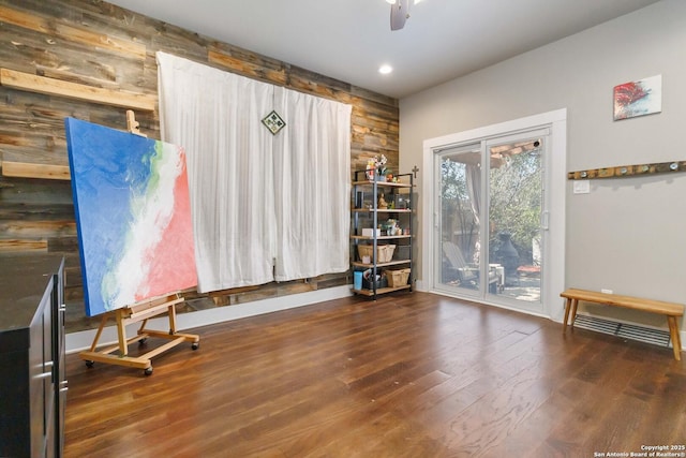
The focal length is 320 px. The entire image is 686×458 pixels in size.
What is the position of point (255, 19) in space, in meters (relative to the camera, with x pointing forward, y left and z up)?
(2.93, 0.80, 1.91)

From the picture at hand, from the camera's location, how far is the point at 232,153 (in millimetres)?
3270

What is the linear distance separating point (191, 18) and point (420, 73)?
260cm

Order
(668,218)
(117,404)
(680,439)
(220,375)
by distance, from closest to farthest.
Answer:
(680,439)
(117,404)
(220,375)
(668,218)

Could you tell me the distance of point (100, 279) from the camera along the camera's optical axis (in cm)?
204

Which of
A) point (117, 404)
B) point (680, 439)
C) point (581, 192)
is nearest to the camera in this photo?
point (680, 439)

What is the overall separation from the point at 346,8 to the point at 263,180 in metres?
1.80

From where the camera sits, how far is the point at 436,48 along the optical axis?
11.2 ft

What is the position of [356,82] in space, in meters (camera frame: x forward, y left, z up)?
(4.32, -0.18, 1.98)

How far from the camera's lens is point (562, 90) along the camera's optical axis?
3264 millimetres

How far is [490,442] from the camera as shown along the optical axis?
1529 mm

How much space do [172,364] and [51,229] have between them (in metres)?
1.40

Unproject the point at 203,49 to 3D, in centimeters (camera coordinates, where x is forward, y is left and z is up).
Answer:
(319, 139, 178)

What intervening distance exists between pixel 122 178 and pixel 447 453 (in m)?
2.56

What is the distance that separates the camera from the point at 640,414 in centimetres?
173

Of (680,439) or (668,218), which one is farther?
(668,218)

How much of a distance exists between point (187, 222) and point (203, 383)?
1335 mm

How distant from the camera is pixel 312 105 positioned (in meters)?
3.90

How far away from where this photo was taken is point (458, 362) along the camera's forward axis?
7.77ft

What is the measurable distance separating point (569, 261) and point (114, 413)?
12.8 ft

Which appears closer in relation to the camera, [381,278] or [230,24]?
[230,24]

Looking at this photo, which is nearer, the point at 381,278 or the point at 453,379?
the point at 453,379

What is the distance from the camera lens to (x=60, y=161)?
2.48 metres
